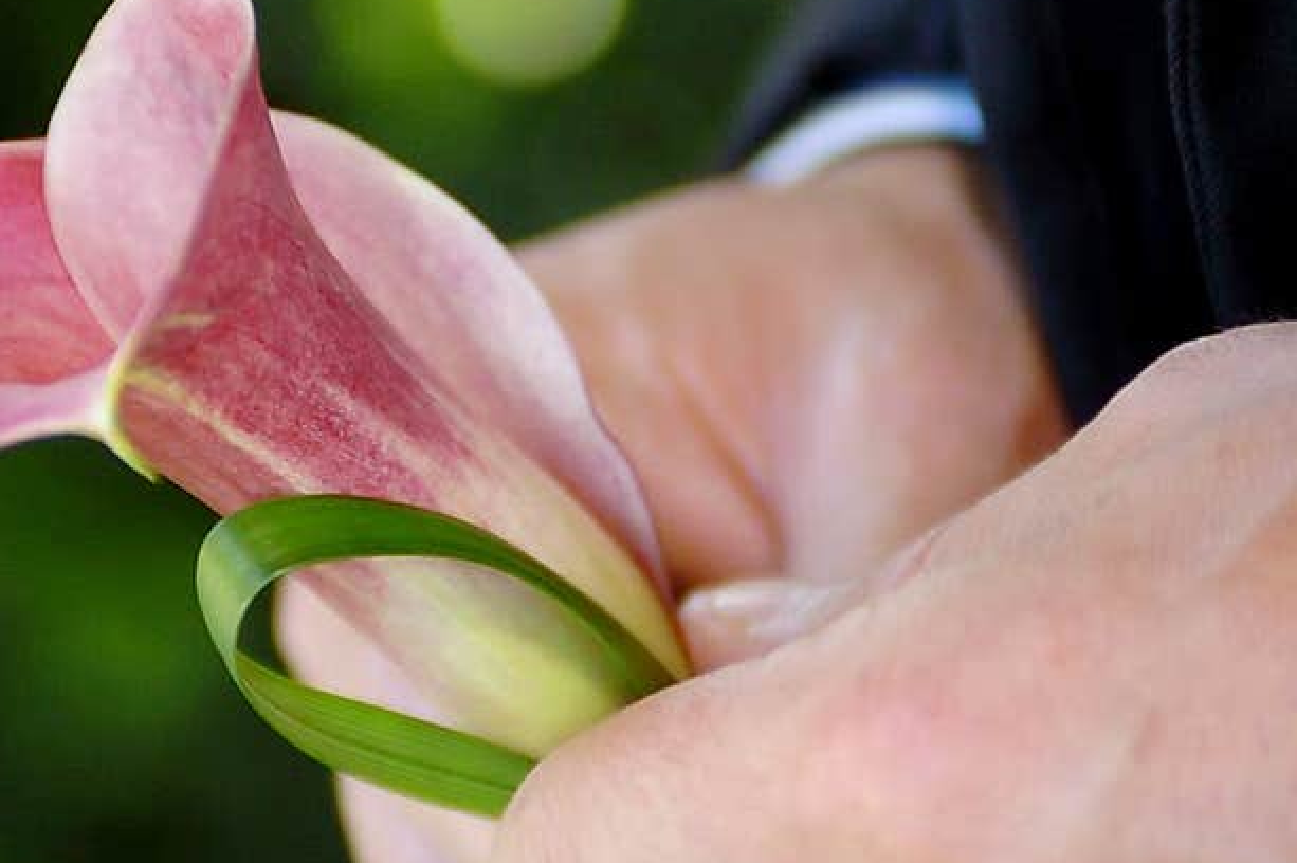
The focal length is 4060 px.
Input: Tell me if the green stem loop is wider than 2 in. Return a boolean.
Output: false
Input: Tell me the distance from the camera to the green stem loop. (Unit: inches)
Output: approximately 14.5 in
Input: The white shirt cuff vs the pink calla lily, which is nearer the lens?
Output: the pink calla lily
